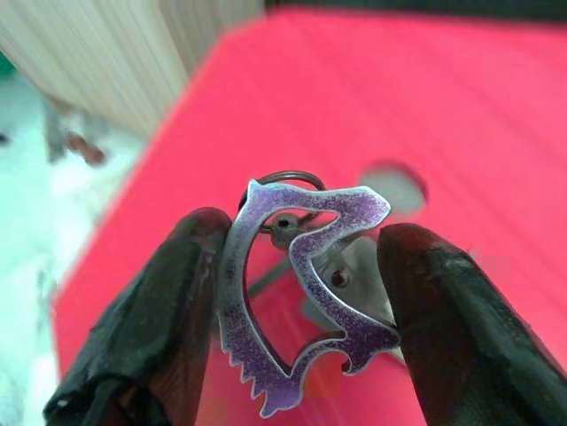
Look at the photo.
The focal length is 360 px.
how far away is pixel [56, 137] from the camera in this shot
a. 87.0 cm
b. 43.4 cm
a

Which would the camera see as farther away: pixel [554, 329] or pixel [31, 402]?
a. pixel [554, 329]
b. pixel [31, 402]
b

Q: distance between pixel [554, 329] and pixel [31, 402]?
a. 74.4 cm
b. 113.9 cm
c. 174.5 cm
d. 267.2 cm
a

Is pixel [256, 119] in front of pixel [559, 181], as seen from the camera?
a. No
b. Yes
a

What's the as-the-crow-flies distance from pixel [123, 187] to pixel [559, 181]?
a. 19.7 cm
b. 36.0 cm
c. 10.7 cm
a

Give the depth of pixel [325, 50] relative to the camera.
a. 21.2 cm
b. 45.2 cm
a

